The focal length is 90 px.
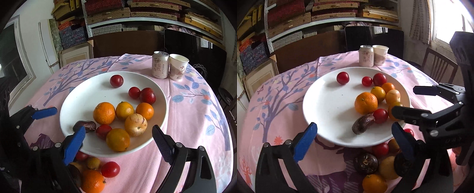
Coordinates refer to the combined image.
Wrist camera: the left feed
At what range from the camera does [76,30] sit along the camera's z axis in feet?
3.123

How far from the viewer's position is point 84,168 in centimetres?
12.2

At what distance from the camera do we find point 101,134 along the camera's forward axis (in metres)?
0.153

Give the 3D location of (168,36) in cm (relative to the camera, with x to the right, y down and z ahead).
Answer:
(50.5, -66.4, 65.9)

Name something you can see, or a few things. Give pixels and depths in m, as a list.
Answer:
- drink can (160, 65): 0.263 m
- tabletop (192, 112): 0.175 m

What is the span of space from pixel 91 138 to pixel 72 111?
9.7cm

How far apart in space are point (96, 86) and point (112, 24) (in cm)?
104.3

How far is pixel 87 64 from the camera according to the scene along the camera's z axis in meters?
0.489

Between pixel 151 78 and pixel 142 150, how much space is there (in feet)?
0.807

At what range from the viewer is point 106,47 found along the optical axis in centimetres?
100.1

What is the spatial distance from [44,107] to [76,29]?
4.344ft

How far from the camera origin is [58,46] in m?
1.078

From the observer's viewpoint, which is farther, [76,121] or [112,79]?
[112,79]

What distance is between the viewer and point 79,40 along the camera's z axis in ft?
3.466

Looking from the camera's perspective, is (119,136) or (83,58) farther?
(83,58)

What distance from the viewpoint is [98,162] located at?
0.409 feet

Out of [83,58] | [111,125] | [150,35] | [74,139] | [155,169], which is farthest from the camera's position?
[83,58]

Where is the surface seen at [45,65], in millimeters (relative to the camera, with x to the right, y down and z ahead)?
(-1134, -557, 972)
